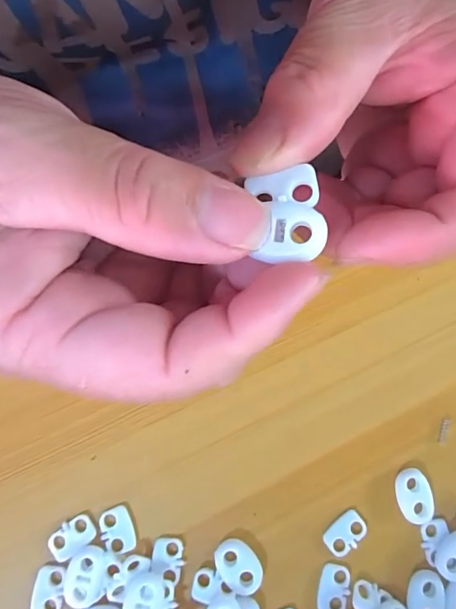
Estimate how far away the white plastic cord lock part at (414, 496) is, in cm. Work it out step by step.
Edge pixels: (407, 468), (421, 526)
True size ≈ 2.6 cm
Size in the image = sqrt((421 - 407)^2 + (526 - 468)^2) = 60 px
Focal length ≈ 440 px
Depth = focal length * true size / size in the image = 440 * 2.6 / 60 = 19.1 cm
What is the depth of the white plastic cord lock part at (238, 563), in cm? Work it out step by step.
Edge pixels: (239, 539), (239, 595)
True size ≈ 2.4 cm
Size in the image = 595 - 539 = 56 px
Depth = focal length * true size / size in the image = 440 * 2.4 / 56 = 18.9 cm
